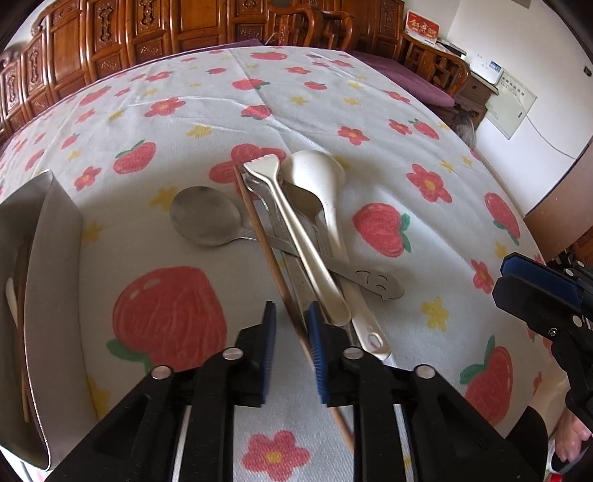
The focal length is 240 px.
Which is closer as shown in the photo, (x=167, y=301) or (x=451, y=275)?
(x=167, y=301)

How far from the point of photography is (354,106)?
286mm

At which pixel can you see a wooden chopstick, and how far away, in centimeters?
(263, 238), 15.2 centimeters

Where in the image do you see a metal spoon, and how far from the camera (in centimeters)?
(205, 215), 15.2 centimeters

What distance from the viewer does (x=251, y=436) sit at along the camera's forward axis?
9.3 centimetres

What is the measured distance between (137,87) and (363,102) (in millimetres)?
387

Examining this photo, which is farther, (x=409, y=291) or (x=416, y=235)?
(x=416, y=235)

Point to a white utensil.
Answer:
(12, 300)

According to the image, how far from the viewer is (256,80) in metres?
0.298

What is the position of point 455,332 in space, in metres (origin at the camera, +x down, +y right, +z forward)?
(0.067, 0.120, 0.138)

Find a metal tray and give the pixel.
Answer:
(59,234)

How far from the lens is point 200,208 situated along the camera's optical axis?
15.3 centimetres

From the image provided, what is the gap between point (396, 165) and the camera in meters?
0.224

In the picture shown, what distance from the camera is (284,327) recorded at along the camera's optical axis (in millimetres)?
129

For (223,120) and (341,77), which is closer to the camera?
(223,120)

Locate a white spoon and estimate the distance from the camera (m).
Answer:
[316,177], 0.163 m

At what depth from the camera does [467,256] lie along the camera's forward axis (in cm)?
17.7

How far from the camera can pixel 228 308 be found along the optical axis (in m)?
0.130

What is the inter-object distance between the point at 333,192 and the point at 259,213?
0.055 m

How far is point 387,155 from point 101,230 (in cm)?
28.2

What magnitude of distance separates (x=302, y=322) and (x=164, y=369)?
0.083 m

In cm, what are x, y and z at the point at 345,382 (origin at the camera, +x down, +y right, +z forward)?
(4.8, 1.7, 6.9)
